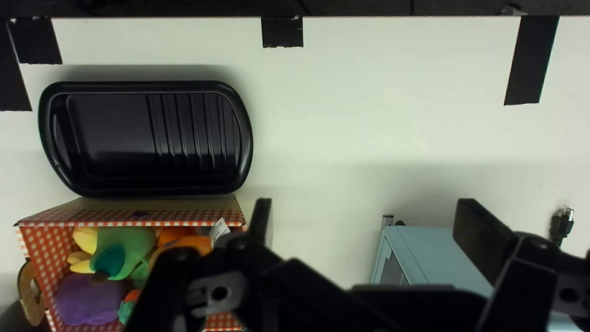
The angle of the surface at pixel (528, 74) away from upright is 89 degrees.
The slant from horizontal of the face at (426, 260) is 85 degrees.
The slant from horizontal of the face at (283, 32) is 0 degrees.
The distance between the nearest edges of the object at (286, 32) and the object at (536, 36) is 274 mm.
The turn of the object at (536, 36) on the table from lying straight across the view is 87 degrees.
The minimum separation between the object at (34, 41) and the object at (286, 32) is 241 mm.
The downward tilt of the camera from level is 65 degrees.
